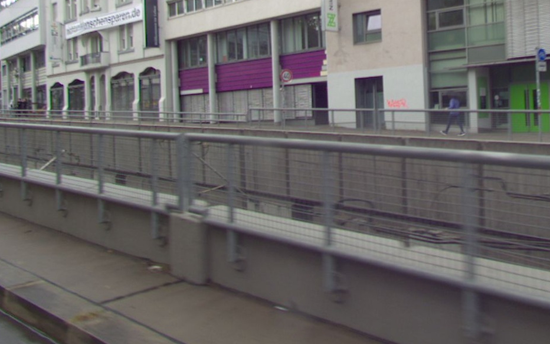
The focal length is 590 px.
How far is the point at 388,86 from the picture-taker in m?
27.8

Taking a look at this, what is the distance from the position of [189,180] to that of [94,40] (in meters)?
35.2

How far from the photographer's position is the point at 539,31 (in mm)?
22144

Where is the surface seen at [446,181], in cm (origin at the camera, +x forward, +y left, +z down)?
(1219, -362, 23)

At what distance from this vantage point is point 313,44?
3911cm

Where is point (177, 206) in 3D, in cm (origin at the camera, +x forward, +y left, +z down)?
(2042, 313, 108)

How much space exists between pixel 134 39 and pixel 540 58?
1240 inches

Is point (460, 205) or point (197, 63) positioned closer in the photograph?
point (460, 205)

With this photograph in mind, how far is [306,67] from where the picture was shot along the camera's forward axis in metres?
32.9

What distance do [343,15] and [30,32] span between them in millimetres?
40608

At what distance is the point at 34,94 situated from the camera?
62.4 metres

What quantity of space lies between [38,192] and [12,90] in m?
69.1

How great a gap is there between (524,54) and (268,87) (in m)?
16.6

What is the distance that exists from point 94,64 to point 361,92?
2857 centimetres

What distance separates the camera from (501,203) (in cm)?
1123

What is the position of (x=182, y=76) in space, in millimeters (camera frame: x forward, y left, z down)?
(42432, 6451, -6551)

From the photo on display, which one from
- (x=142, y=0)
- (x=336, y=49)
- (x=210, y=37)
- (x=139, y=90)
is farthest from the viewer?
(x=139, y=90)

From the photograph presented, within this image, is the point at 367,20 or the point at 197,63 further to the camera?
the point at 197,63

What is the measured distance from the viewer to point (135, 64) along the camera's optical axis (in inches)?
1788

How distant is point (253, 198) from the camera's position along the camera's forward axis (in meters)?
17.4

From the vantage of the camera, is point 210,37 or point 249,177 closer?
point 249,177

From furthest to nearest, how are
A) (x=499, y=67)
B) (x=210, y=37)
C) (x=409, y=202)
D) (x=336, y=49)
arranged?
(x=210, y=37)
(x=336, y=49)
(x=499, y=67)
(x=409, y=202)

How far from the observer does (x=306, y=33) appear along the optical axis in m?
39.2
